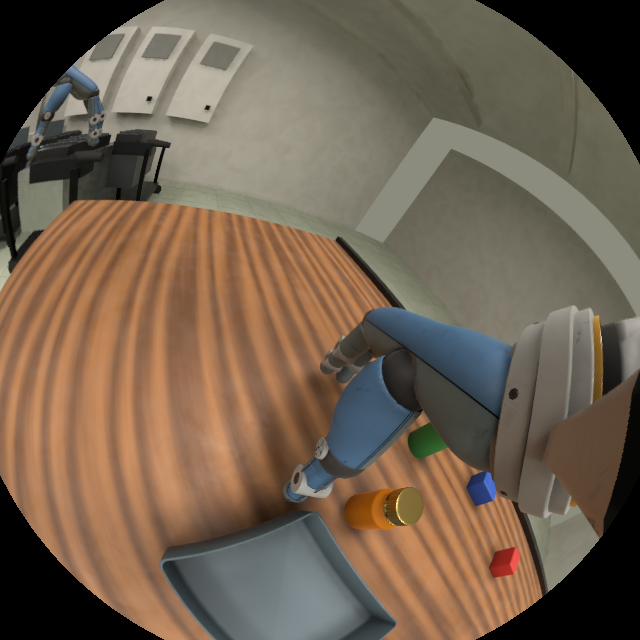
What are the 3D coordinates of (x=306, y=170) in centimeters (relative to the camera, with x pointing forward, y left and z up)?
(363.6, 27.6, 305.3)

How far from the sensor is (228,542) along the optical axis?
0.098 metres

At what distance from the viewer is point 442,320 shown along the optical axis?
13.549ft

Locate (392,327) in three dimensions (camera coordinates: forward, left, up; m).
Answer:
(0.138, -0.048, -0.005)

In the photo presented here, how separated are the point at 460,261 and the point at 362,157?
3.623 meters

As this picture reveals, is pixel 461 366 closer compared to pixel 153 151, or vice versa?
pixel 461 366

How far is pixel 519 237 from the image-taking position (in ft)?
11.016

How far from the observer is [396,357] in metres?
0.113

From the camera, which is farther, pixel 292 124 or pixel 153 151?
pixel 292 124

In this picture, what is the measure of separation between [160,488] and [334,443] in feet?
0.625

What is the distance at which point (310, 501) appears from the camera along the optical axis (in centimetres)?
19.1

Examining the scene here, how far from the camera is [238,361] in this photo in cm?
28.6

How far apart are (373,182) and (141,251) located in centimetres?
554.2

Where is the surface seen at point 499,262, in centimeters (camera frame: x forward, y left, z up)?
(388.6, -447.1, 143.2)

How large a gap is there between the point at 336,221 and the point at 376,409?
5.558 m

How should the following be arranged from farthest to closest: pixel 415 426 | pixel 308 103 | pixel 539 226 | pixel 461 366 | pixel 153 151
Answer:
pixel 539 226, pixel 308 103, pixel 153 151, pixel 415 426, pixel 461 366

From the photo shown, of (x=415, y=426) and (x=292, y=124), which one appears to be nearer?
(x=415, y=426)

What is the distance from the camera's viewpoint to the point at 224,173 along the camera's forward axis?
298.9 cm

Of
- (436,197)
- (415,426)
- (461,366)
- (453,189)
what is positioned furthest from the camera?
(436,197)

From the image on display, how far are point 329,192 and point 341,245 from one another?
425.2 centimetres

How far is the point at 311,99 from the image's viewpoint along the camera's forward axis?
2390mm

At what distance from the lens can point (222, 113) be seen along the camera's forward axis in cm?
206.4

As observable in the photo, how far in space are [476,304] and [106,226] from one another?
6135mm
